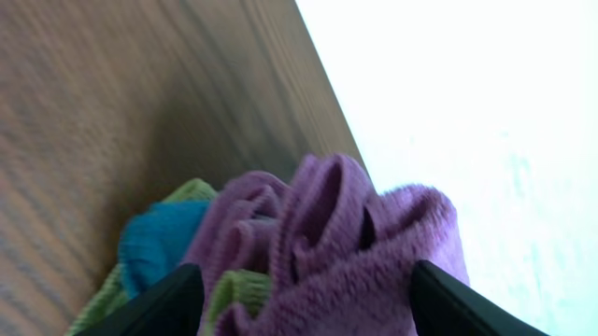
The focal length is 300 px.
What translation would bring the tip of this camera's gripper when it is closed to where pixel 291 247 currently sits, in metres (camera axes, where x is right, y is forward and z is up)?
(-0.002, 0.001, 0.009)

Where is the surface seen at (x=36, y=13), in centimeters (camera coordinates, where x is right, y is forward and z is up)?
(-13.5, 15.4, 7.9)

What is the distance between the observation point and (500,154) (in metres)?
0.33

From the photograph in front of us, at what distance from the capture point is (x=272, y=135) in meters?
0.27

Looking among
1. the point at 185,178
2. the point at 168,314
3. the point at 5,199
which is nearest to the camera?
the point at 168,314

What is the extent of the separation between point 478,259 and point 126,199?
416mm

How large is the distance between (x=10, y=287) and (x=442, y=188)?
388mm

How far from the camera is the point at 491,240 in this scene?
1.242 feet

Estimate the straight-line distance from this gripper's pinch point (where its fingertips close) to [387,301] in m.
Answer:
0.03

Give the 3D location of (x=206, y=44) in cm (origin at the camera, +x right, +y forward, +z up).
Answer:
(-7.2, 22.9, 9.4)

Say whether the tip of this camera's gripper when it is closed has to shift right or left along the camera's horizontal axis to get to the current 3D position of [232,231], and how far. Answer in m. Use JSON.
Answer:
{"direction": "left", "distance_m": 0.030}

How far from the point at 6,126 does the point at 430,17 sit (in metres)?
0.33

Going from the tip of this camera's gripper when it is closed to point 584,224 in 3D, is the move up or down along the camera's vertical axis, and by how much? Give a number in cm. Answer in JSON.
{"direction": "down", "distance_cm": 2.6}

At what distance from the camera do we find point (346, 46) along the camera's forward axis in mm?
334

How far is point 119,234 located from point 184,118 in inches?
3.33

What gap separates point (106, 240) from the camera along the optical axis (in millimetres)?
165

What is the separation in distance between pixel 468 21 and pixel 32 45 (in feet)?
1.07

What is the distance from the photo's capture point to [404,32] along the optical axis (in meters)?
0.31

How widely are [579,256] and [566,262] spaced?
0.051ft

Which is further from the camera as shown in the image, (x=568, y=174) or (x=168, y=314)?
(x=568, y=174)

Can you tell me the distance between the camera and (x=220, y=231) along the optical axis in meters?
0.14

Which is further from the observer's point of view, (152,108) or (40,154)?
(152,108)

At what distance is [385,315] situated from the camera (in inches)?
3.38

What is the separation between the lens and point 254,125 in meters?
0.26

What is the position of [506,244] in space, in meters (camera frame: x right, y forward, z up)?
(0.254, 0.372, -0.093)

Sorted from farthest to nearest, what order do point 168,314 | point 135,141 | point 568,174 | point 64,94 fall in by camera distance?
point 568,174 > point 135,141 > point 64,94 > point 168,314
